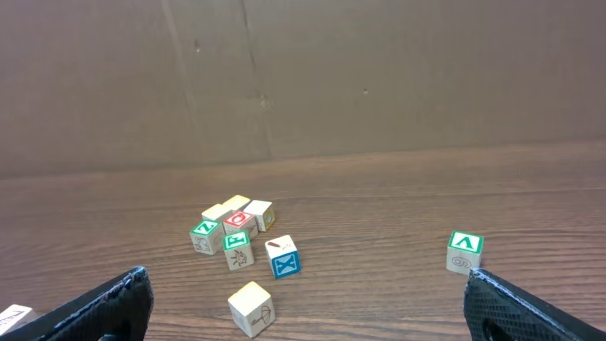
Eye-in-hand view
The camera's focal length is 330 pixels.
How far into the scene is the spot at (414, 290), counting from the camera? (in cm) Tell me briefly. About 31.6 centimeters.
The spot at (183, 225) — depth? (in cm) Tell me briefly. Estimated at 47.8 centimeters.
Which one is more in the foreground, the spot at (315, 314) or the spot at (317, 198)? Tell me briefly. I'd say the spot at (315, 314).
